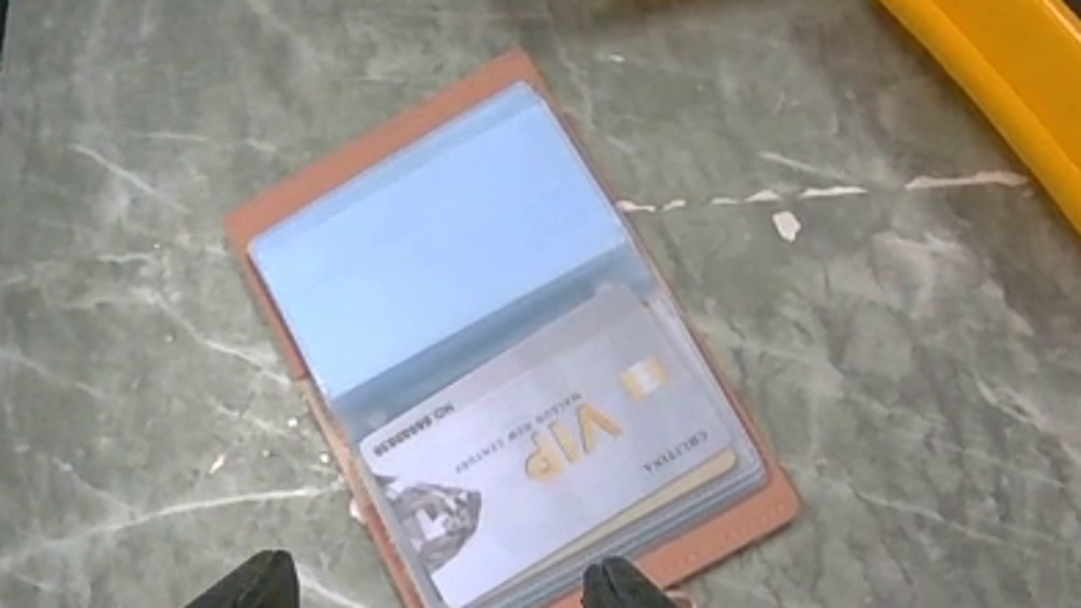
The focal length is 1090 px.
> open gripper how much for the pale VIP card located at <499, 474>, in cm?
5
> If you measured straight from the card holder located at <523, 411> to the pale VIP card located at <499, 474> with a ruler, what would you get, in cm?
2
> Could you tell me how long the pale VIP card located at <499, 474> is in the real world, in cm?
9
